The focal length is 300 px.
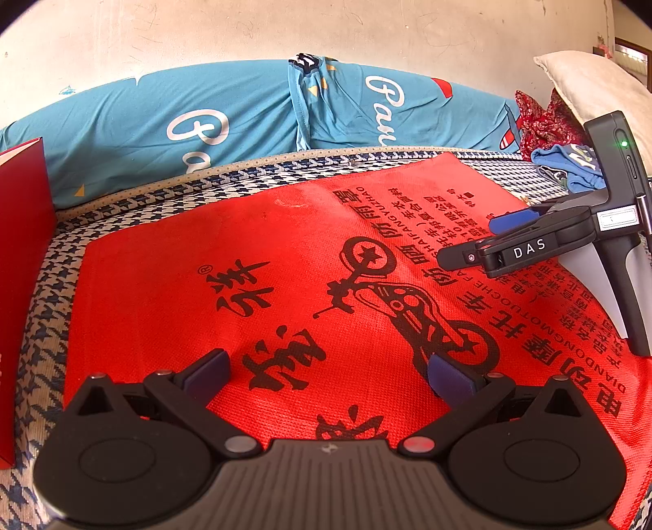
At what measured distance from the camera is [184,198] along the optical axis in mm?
318

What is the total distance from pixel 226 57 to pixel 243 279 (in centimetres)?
41.1

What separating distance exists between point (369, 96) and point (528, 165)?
45.8cm

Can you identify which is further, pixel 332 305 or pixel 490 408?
pixel 332 305

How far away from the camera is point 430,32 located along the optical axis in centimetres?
48.6

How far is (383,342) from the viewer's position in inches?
6.39

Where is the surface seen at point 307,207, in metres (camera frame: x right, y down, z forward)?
(-0.018, -0.069, 0.272)

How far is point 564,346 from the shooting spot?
0.492 feet

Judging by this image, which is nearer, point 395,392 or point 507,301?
point 395,392

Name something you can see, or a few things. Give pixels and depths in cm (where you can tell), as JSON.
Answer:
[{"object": "blue bolster", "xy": [204, 125], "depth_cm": 33.3}, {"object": "red shopping bag", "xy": [309, 252], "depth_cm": 22.0}, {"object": "dark red box", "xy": [21, 252]}, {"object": "pillow", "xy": [591, 90]}]

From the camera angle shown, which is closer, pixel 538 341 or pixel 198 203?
pixel 538 341

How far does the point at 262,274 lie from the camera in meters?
0.201

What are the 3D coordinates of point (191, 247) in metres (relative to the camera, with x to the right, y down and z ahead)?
(-0.107, -0.028, 0.220)

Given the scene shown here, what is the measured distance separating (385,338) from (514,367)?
7.7 centimetres

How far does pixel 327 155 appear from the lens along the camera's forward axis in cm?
40.1

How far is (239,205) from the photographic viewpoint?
0.270 meters

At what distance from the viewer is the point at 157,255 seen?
20.7 centimetres

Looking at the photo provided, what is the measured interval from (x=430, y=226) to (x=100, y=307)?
28.0cm
